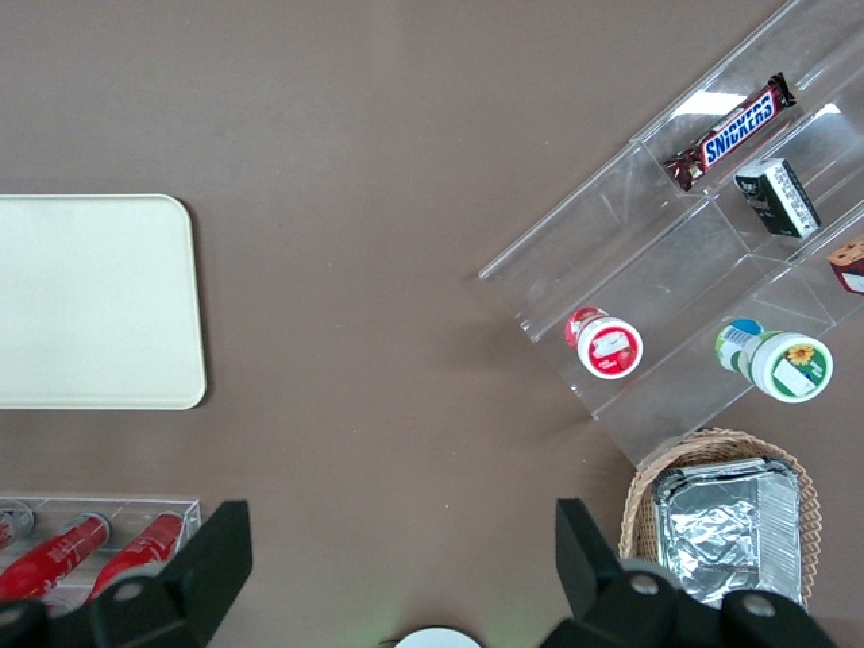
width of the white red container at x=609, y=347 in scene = 4.8 cm
